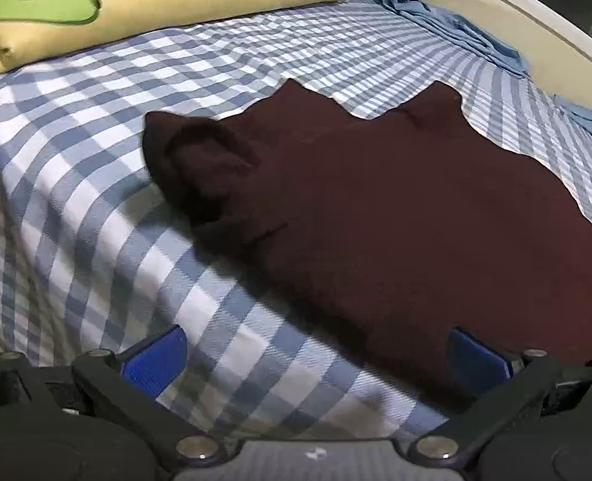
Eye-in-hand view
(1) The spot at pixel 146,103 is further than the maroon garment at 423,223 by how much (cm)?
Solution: Approx. 4.5 cm.
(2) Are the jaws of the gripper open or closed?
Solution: The jaws of the gripper are open.
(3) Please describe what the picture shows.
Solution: A gripper with blue-padded fingers is positioned above a dark maroon piece of cloth lying on a blue-grey and white checked fabric surface, with a yellow and green item at the upper left.
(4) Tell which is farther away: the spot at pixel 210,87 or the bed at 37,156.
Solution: The spot at pixel 210,87.
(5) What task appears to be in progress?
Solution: Apparently handling or folding a piece of fabric.
